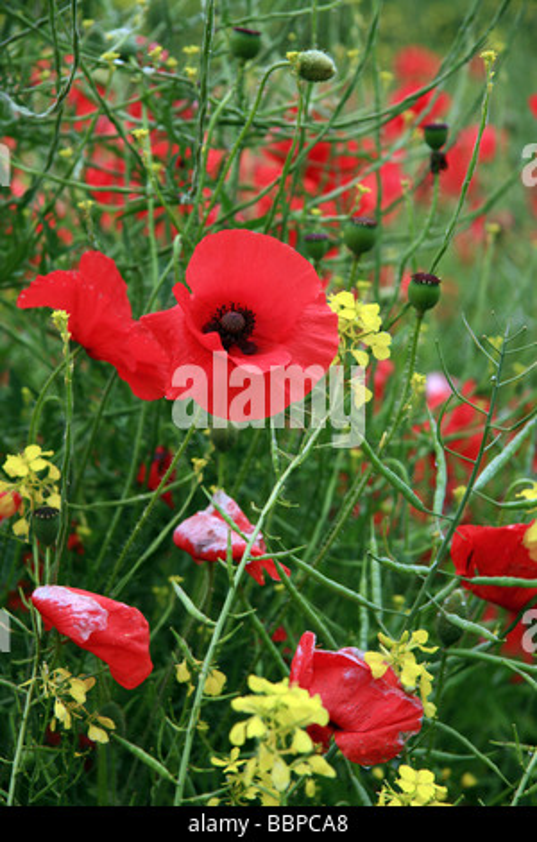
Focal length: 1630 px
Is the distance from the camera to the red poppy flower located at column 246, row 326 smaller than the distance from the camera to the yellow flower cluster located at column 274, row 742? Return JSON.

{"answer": false}

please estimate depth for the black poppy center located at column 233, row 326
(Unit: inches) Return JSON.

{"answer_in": 26.9}

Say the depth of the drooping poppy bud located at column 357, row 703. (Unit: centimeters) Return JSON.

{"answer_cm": 60.8}

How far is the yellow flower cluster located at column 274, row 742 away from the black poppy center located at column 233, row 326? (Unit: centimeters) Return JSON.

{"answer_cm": 20.5}

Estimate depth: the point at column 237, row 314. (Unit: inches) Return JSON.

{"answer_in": 27.0}

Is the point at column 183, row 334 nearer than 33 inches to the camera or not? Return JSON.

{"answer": true}

